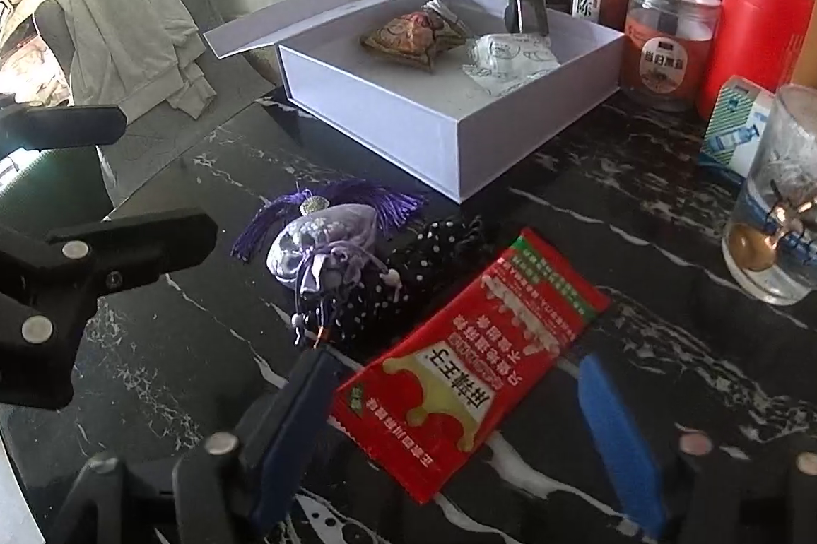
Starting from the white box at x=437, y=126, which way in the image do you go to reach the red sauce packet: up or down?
Down.
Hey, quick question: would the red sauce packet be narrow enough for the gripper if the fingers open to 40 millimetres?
No.
